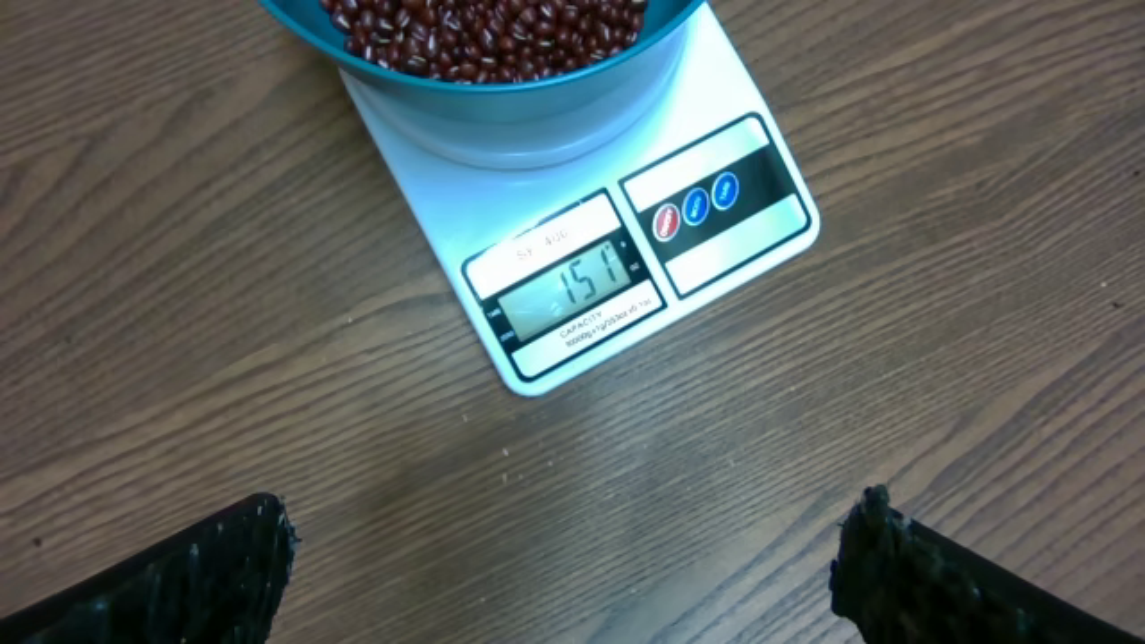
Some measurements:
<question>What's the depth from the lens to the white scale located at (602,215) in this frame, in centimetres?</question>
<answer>23.7 cm</answer>
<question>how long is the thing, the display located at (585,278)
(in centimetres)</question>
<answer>5.2 cm</answer>
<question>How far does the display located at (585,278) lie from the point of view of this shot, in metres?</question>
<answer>0.238 m</answer>
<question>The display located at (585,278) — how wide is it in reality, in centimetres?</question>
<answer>2.0 cm</answer>
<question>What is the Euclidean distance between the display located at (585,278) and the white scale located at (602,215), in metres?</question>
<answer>0.026 m</answer>
